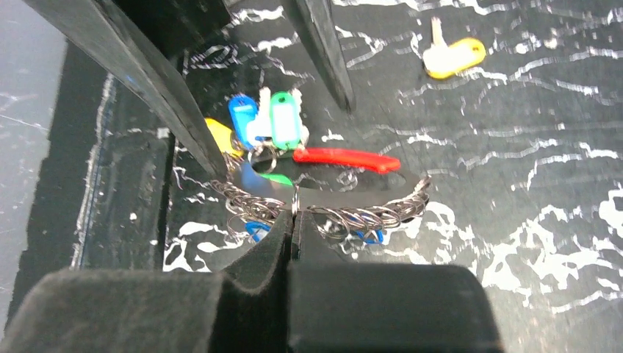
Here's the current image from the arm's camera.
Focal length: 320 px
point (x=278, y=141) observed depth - 237 millimeters.
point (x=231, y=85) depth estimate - 275 millimeters.
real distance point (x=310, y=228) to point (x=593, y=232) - 206 millimeters.
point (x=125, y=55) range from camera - 107 millimeters.
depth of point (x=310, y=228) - 115 millimeters.
